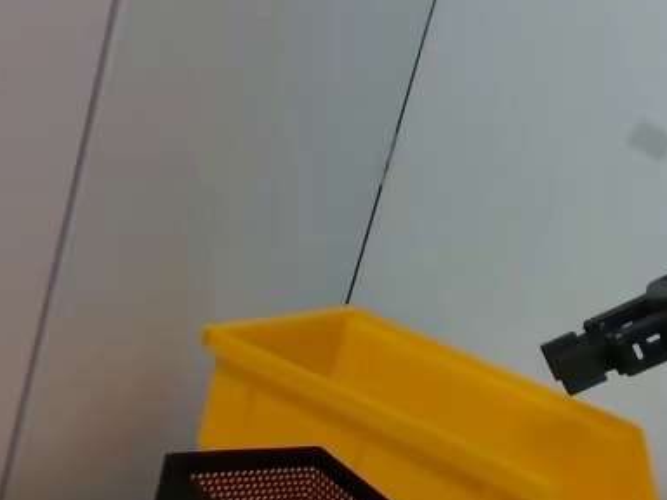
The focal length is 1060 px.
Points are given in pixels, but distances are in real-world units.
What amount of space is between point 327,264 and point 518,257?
15.2cm

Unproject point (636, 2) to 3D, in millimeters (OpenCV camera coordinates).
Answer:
(224, -183, 781)

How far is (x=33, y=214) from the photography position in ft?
1.583

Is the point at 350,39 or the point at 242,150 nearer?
the point at 242,150

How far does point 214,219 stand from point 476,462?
0.840 ft

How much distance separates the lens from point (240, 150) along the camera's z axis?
2.062ft

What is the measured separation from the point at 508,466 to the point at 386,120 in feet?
1.494

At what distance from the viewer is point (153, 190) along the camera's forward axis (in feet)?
1.830

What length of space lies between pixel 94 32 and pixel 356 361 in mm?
240

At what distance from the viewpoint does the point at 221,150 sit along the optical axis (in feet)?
1.997

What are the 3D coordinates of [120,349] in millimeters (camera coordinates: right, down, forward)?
(-116, 55, 581)

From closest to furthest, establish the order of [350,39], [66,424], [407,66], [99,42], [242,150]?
[99,42] → [66,424] → [242,150] → [350,39] → [407,66]

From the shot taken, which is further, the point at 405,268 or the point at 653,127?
the point at 405,268

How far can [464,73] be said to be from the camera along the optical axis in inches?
33.10

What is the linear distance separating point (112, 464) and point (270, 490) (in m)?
0.223

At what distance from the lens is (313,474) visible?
1.381 ft

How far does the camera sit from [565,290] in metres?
0.819

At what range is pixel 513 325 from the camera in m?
0.839

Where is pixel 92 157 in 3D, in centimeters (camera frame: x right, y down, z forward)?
(-11.3, -4.4, 50.4)

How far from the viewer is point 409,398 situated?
0.592 metres

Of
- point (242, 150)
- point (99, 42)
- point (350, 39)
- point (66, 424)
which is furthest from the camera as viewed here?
point (350, 39)

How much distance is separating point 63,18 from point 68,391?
19.6cm
